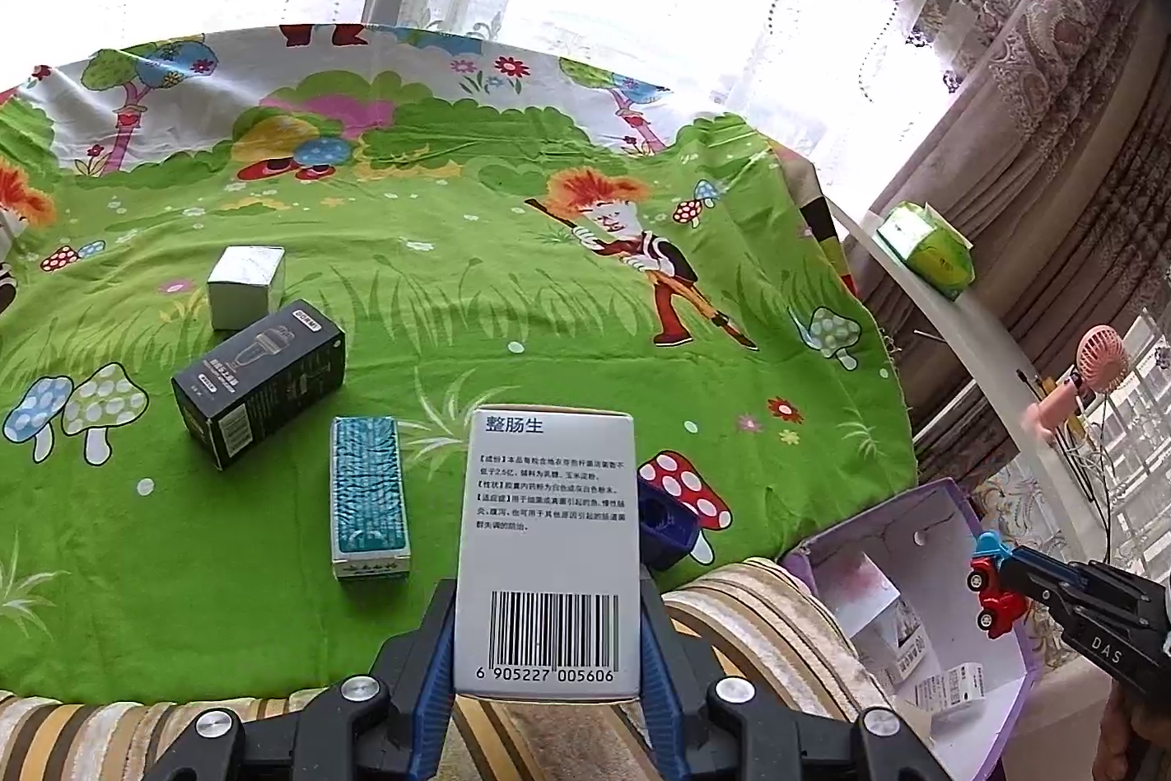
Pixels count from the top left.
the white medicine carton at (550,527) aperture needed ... 1.5 inches
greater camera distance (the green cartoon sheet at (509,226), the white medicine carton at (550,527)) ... the green cartoon sheet
